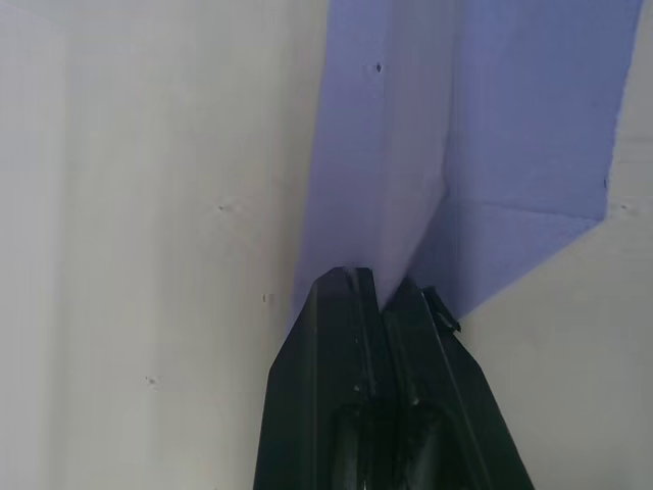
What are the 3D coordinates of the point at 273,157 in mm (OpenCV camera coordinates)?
(-14, -22, 104)

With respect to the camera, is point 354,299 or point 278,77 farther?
point 278,77

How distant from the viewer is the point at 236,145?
4.19 inches

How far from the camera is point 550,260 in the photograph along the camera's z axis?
0.091 m

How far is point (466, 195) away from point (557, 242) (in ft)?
0.074

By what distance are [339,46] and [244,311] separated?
71 millimetres

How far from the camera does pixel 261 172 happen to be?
105 millimetres

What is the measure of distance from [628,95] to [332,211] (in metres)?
0.072

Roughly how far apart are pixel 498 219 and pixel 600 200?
2.3cm

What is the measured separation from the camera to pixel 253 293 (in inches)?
4.07

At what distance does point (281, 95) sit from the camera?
10.5 centimetres

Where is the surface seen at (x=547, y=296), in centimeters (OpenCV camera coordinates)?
(5.0, 1.2, 9.1)

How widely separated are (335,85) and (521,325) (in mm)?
73

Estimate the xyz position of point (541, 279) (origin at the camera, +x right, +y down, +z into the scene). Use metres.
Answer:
(0.049, 0.008, 0.091)

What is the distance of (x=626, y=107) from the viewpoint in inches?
3.51

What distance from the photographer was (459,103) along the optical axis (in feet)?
0.308

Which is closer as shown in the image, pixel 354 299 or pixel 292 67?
pixel 354 299

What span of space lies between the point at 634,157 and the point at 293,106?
0.265 feet

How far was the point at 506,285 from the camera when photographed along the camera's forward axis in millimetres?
91

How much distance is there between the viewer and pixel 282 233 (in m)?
0.102
